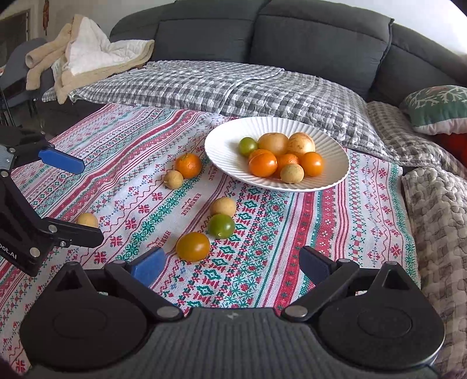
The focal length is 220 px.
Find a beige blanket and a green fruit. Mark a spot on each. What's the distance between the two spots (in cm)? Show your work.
Beige blanket: at (87, 58), depth ≈ 81.4 cm
Green fruit: at (221, 226), depth ≈ 21.8 cm
Offset across the image ≈ 112.3 cm
Depth offset = 81.4 - 21.8 = 59.6 cm
Straight-line distance = √(offset across the image² + depth offset²) = √(112.3² + 59.6²) = 127.1 cm
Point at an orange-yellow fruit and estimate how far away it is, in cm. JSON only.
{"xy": [193, 246], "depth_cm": 19.2}
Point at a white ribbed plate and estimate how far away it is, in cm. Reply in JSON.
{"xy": [221, 152], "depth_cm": 30.6}
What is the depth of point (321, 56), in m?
0.672
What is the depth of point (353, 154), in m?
0.331
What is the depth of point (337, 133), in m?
0.370
